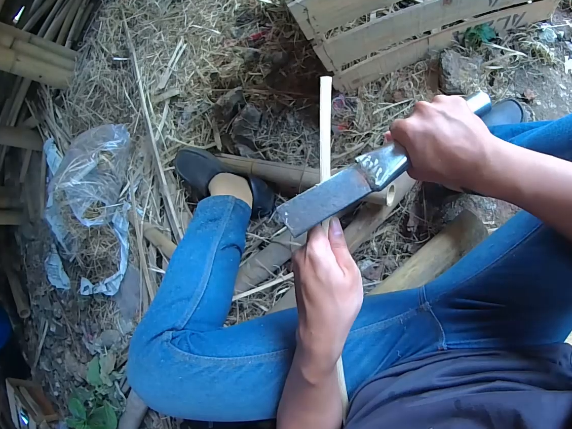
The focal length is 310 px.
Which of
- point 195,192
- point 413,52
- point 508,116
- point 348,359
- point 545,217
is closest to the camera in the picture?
point 545,217

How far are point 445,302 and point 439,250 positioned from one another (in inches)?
7.15

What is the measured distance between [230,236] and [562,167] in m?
0.523

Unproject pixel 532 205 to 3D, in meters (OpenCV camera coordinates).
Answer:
(0.215, -0.005, 0.212)

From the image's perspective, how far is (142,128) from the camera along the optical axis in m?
0.853

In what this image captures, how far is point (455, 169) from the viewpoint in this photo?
0.264 metres

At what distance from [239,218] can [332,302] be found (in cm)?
35.3

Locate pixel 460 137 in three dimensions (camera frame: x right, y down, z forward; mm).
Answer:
(164, -74, 257)

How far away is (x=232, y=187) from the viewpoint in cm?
64.5

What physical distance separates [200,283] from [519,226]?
46.8 cm

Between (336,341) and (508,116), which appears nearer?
(336,341)

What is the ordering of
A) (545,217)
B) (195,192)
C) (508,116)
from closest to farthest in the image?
1. (545,217)
2. (508,116)
3. (195,192)

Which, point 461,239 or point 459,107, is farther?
point 461,239

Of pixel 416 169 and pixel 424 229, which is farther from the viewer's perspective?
pixel 424 229

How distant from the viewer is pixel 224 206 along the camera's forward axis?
59.8 cm

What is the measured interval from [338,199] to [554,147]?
27.9 cm

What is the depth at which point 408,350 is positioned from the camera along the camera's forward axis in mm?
365

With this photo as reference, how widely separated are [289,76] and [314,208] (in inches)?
20.39

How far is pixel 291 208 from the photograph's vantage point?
0.307m

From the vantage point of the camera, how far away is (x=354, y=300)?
0.295m

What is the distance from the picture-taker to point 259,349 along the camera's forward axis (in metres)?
0.387

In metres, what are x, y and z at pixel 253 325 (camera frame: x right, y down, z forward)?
(-0.050, 0.154, 0.416)

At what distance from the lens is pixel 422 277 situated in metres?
0.519
